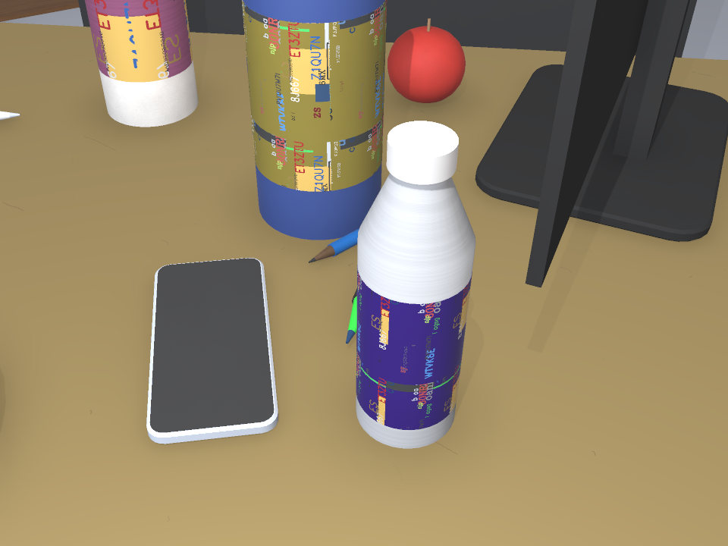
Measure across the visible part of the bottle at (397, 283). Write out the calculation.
True size ≈ 5.2 cm
Edges: (357, 282), (470, 286)
Size in pixels = √((470 - 357)² + (286 - 282)²) = 113 px
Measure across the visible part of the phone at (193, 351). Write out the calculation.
True size ≈ 6.9 cm
Edges: (150, 355), (271, 344)
Size in pixels = √((271 - 150)² + (355 - 344)²) = 121 px
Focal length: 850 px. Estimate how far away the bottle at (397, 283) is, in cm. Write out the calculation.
Distance from the camera = focal length · true size / size in pixels = 850 · 5.2 / 113 = 39.1 cm
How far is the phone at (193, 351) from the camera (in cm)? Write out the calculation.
Distance from the camera = focal length · true size / size in pixels = 850 · 6.9 / 121 = 48.5 cm
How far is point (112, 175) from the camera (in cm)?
63.8
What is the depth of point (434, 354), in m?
0.402
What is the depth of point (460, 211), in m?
0.372
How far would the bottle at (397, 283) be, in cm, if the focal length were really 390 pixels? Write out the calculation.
Distance from the camera = focal length · true size / size in pixels = 390 · 5.2 / 113 = 17.9 cm
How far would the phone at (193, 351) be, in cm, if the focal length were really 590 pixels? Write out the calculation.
Distance from the camera = focal length · true size / size in pixels = 590 · 6.9 / 121 = 33.6 cm
